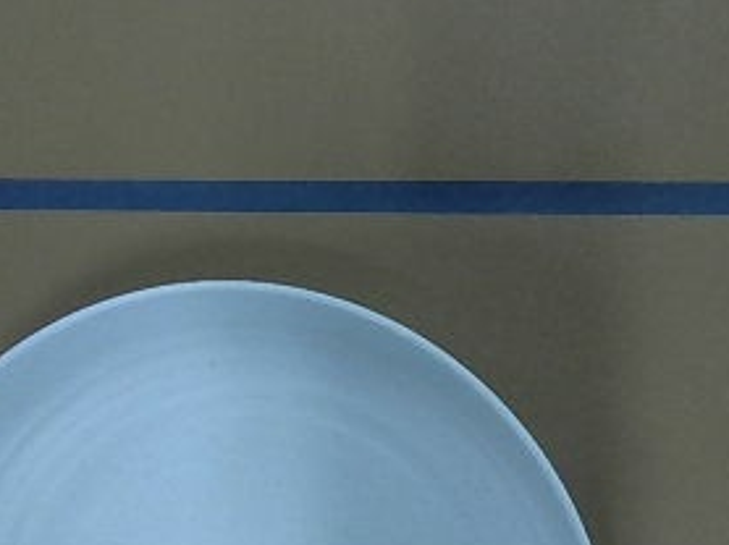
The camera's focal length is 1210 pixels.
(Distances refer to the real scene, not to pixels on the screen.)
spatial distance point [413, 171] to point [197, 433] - 10.5 centimeters
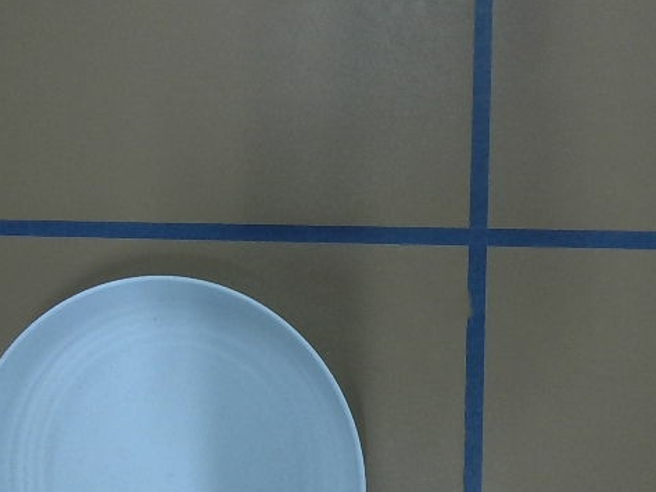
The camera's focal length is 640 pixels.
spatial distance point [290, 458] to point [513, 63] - 26.1 centimeters
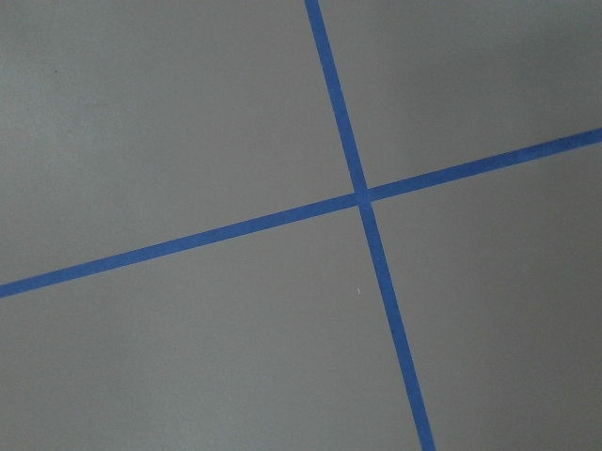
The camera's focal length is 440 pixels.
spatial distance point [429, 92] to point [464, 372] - 20.8 centimeters
